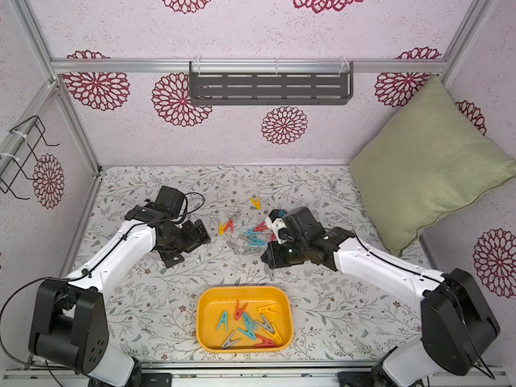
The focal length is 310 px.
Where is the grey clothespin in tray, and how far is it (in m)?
(227, 343), 0.815 m
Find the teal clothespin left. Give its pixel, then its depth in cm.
(224, 318), 85.3 cm
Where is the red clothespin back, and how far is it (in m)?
(240, 309), 0.873 m
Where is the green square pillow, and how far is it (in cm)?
(429, 160), 87.3 cm
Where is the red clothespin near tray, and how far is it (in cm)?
(265, 343), 81.8 cm
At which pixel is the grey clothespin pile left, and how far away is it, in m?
(237, 247), 1.002 m
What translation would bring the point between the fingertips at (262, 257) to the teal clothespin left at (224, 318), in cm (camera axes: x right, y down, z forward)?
-10.6, 16.1, -1.5
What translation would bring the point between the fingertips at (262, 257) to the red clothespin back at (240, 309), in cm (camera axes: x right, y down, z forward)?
-6.0, 14.5, 0.6
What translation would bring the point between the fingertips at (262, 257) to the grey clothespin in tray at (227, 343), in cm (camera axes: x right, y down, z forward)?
-9.7, 21.2, -5.3
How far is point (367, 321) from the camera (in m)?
0.864
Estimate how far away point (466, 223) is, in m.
0.918
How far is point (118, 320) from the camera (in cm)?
86.7
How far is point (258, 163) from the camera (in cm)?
126.5
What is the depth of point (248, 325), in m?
0.837
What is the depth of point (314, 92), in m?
0.954
